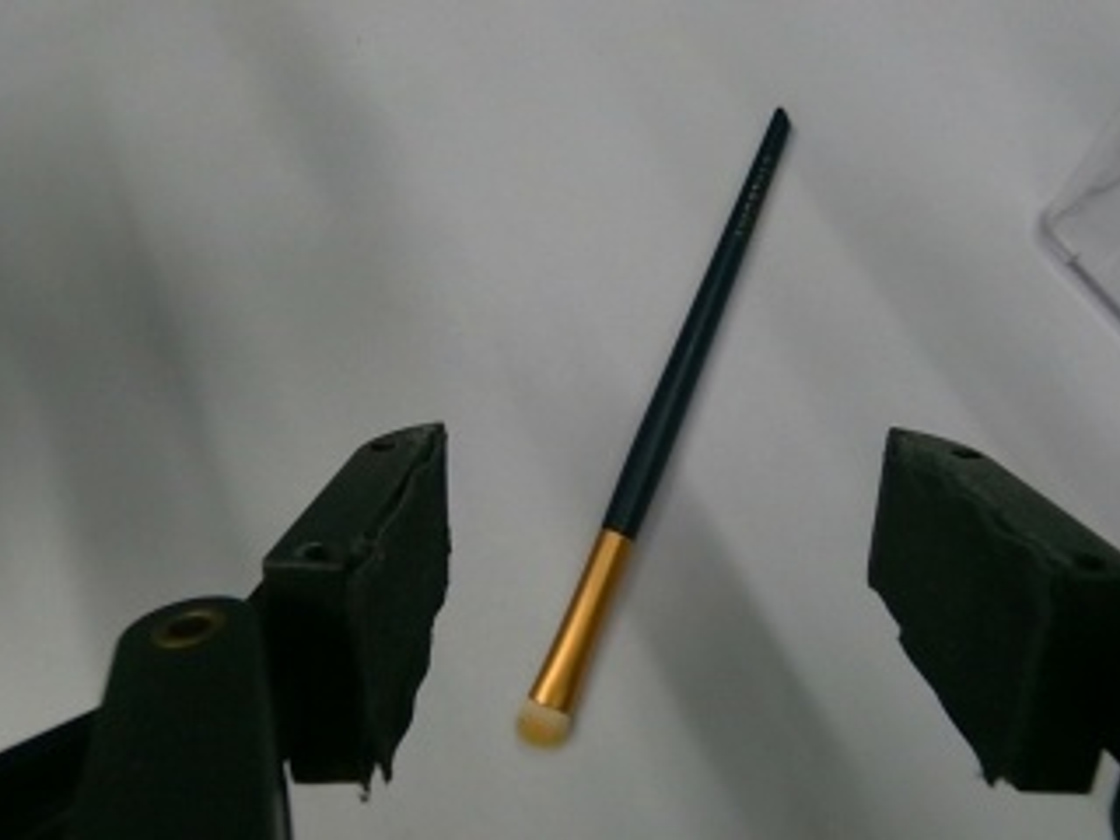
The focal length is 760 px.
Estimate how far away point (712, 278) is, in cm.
17.3
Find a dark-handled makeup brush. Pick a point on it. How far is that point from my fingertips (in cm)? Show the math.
Where the fingertips would meet: pixel (647, 464), depth ≈ 11.2 cm
Dark-handled makeup brush: pixel (670, 400), depth ≈ 16.5 cm
Forward = object depth - fingertip depth = 16.5 - 11.2 = 5.3 cm
Right of the fingertips ≈ 0.9 cm
Down from the fingertips ≈ -1.1 cm
Total distance = √(forward² + right² + down²) = √(5.3² + 0.9² + (-1.1)²) = 5.5 cm
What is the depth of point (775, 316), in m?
0.170
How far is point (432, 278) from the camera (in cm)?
18.7
